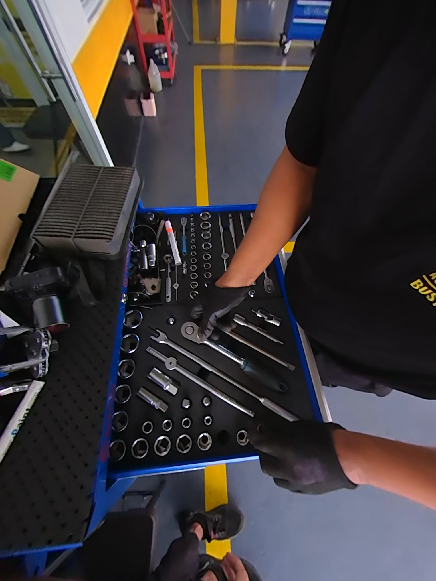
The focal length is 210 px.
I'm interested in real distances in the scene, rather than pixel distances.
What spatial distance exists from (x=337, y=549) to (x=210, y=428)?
43.79 inches

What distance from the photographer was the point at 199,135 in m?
1.936

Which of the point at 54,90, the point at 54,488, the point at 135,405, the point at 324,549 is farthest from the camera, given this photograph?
the point at 54,90

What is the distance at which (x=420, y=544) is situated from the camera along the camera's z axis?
2.988 ft

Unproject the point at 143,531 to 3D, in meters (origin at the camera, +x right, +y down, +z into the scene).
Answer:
(-0.219, 0.713, 0.621)

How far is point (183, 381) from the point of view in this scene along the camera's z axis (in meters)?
0.414

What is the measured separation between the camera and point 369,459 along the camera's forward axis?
271 mm

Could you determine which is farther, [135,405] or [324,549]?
[324,549]

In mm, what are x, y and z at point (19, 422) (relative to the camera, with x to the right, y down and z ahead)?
(-282, 188, 299)

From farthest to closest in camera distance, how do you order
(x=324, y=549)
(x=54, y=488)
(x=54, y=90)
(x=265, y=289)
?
(x=54, y=90)
(x=324, y=549)
(x=265, y=289)
(x=54, y=488)

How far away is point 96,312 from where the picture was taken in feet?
1.271

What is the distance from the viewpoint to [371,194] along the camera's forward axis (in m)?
0.193

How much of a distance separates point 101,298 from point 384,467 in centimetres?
48.3

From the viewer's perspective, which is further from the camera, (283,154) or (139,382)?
(139,382)

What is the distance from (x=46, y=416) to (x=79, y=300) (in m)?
0.186

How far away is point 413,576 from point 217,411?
4.381 feet

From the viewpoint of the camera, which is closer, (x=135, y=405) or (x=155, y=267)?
(x=135, y=405)

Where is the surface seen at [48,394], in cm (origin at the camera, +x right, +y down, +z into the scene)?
(-26.2, 16.2, 32.6)

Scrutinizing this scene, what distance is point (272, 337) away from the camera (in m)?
0.460

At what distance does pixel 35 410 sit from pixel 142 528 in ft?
2.009

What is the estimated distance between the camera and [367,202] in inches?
7.75

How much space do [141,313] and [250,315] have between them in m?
0.244

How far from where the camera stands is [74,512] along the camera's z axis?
10.26 inches
